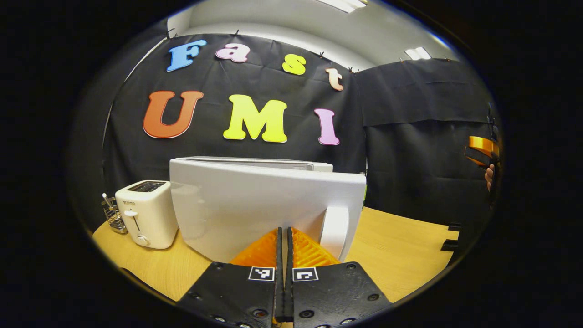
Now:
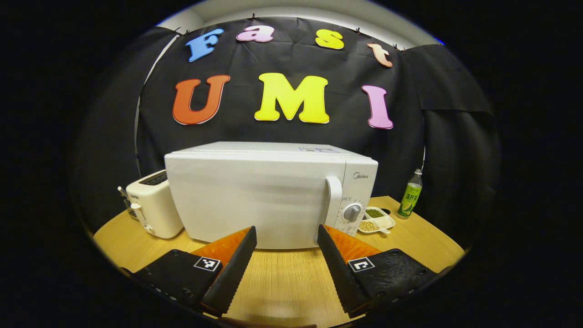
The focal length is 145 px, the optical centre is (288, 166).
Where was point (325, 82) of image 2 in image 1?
[284, 106]
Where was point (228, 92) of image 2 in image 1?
[200, 109]
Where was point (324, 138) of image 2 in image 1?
[282, 155]
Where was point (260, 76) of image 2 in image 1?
[230, 97]
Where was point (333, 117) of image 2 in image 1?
[290, 137]
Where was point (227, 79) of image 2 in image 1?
[200, 95]
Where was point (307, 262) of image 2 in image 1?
hidden
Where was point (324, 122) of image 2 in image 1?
[282, 141]
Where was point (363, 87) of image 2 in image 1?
[315, 110]
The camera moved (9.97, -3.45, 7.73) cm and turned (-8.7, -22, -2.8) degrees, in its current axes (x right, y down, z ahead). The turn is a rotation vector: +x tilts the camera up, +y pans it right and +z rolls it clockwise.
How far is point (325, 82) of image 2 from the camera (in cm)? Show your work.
Match in image 1: (284, 106)
Lens distortion: too large to triangulate
Depth ~ 58.6 cm
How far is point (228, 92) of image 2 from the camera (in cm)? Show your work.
Match in image 1: (200, 109)
Lens distortion: too large to triangulate
Depth ~ 55.1 cm
